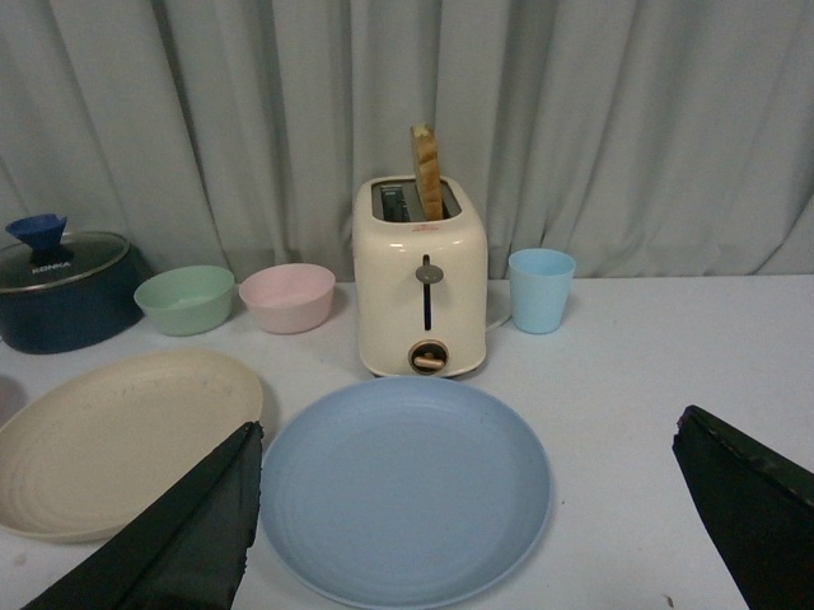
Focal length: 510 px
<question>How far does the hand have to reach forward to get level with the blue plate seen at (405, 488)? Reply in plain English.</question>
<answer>The axial distance from the jaws to the blue plate seen at (405, 488) is 204 mm.</answer>
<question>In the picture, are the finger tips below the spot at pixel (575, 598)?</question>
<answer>No.</answer>
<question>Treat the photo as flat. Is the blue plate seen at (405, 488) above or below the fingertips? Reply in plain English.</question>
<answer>In the photo, the blue plate seen at (405, 488) is below the fingertips.</answer>
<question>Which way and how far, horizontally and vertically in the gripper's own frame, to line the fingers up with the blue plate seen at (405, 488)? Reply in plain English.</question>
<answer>In the gripper frame, pointing the fingers straight at the blue plate seen at (405, 488) calls for a shift of 11 mm to the left and 256 mm down.</answer>
